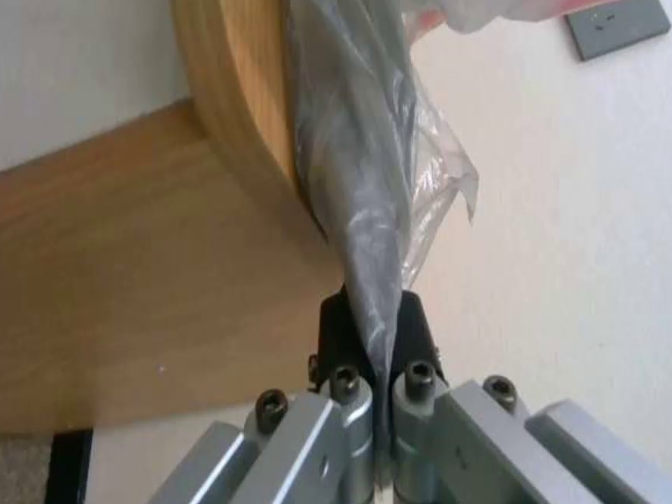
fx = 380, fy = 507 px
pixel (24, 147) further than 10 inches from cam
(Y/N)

N

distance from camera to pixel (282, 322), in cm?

21.4 centimetres

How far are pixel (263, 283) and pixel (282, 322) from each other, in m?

0.045 metres

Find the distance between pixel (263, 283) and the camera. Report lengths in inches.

6.9 inches

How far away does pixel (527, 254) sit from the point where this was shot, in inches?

15.0 inches

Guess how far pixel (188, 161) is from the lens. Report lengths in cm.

10.6 centimetres

